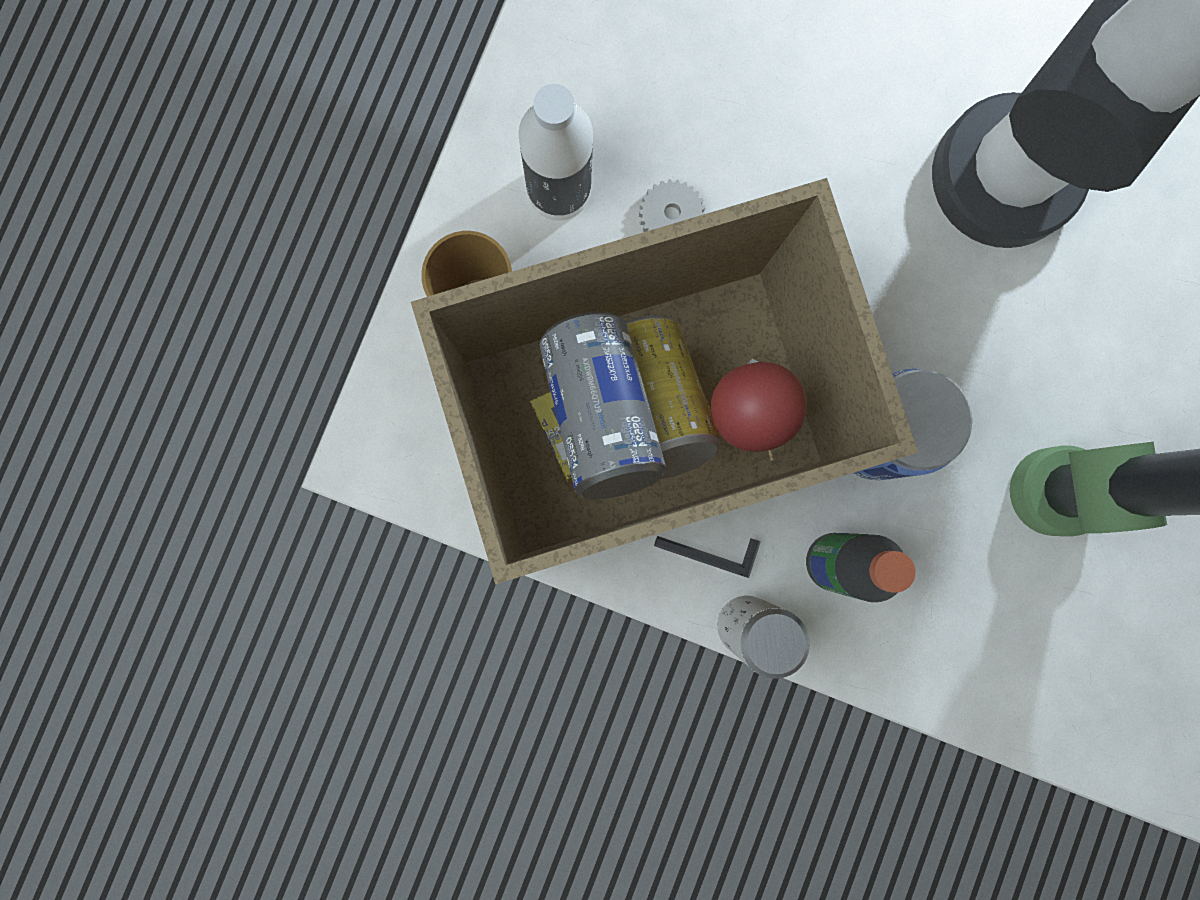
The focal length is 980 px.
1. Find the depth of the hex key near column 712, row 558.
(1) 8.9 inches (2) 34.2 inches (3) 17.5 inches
(2) 34.2 inches
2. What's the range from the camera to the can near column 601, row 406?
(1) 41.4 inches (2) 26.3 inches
(2) 26.3 inches
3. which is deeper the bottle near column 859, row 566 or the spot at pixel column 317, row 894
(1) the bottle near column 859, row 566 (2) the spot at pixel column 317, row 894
(2) the spot at pixel column 317, row 894
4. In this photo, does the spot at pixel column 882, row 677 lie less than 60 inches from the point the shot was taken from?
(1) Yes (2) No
(1) Yes
